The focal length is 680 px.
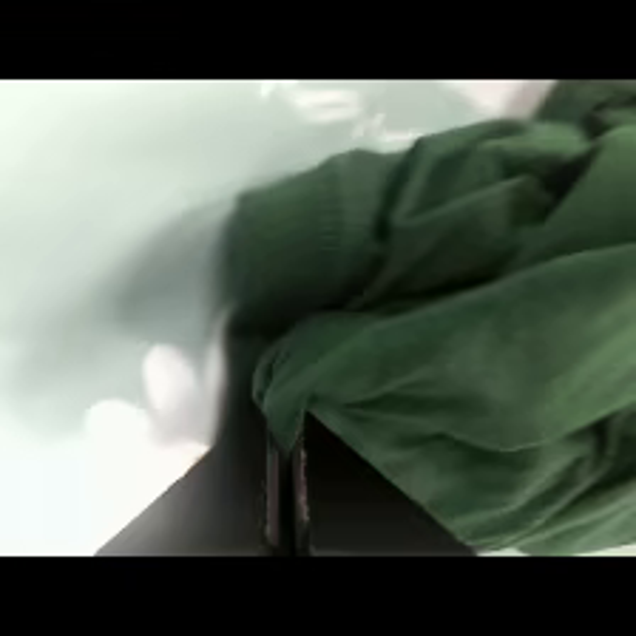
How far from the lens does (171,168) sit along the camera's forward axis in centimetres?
16.0

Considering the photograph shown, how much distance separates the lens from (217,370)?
19.5cm

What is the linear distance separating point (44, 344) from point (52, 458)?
0.03m

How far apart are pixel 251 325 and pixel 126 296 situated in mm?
39

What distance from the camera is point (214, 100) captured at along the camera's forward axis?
16.0 cm

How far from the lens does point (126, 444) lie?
0.608 ft

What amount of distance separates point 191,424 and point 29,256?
2.79 inches

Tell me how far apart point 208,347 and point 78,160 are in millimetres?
64

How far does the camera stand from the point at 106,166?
0.493 ft

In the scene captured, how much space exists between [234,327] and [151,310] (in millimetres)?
27

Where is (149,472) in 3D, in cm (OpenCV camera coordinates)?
(-4.2, 4.1, 19.4)

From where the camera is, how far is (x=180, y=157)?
16.0 centimetres

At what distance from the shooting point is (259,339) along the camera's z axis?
195mm

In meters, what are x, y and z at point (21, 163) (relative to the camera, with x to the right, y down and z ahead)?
(-0.056, -0.034, 0.139)

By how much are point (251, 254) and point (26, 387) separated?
0.212 feet

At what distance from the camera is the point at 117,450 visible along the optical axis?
7.25 inches

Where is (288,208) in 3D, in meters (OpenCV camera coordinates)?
(-0.002, -0.032, 0.179)

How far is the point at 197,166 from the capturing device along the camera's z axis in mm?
164
